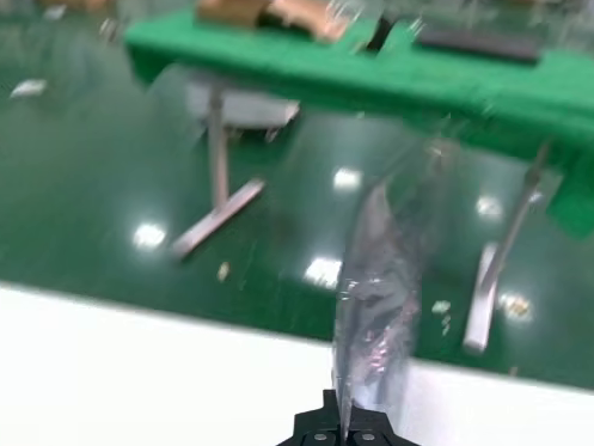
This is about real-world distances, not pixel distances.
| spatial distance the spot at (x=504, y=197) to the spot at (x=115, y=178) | 1.71 m |
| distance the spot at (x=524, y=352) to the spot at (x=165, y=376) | 1.28 m |
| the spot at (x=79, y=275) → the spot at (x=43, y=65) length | 2.27 m |
